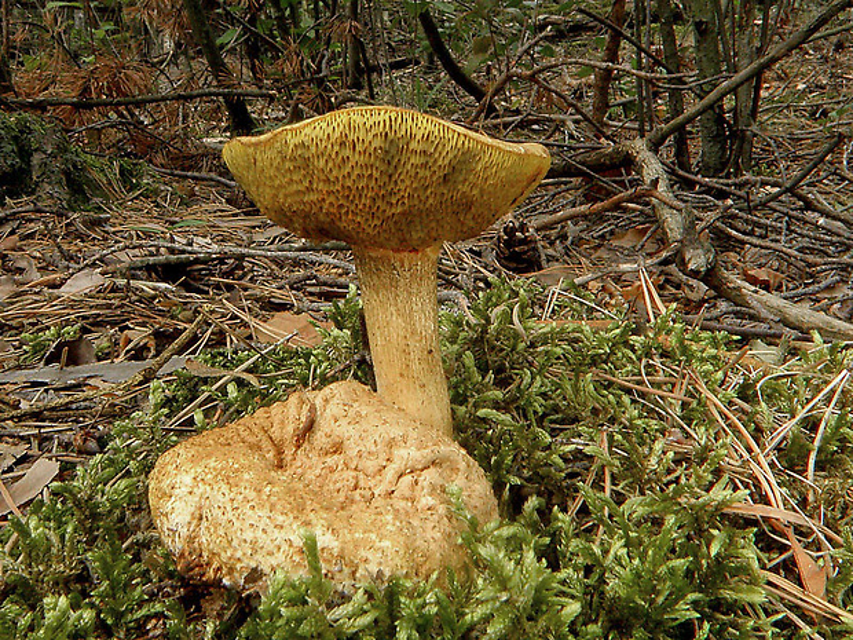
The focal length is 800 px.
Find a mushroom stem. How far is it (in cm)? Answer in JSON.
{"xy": [405, 331], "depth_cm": 16.9}
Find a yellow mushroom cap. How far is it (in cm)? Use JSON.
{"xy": [385, 176], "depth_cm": 14.3}
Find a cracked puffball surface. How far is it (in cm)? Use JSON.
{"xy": [317, 492], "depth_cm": 15.1}
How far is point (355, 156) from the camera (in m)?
0.139
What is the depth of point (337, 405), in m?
0.163
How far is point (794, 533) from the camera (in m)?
0.158
